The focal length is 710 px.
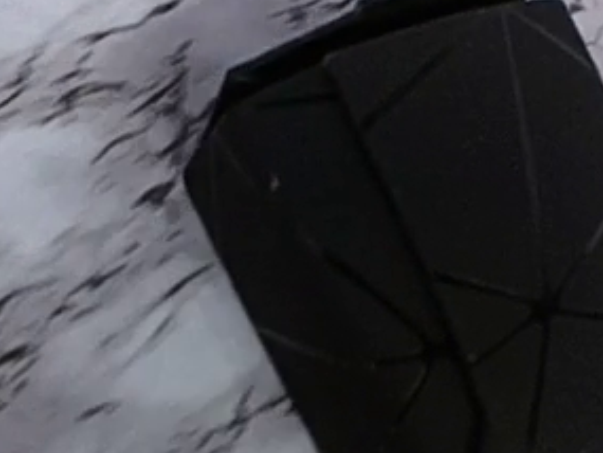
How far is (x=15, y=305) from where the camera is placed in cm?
8.6

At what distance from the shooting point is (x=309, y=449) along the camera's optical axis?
0.318 ft

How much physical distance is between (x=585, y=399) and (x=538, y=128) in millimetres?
35

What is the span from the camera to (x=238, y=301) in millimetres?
98

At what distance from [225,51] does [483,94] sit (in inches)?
1.62

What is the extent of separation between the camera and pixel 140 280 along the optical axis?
94 millimetres

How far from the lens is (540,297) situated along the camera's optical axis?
0.082 meters

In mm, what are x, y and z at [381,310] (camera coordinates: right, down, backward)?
(9, 9, -78)

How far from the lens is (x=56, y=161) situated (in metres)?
0.093

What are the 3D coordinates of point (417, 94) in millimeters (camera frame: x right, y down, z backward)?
(13, -16, -82)

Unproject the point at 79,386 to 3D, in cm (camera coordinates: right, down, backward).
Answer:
(-2.9, 2.0, -8.7)

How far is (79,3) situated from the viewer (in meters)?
0.099

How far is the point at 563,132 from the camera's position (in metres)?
0.088

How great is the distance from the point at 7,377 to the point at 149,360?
19 mm

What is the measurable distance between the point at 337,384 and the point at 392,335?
0.012m

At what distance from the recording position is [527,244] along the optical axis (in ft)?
0.271

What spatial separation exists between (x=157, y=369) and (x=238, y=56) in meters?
0.048

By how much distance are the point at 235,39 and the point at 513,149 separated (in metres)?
0.047
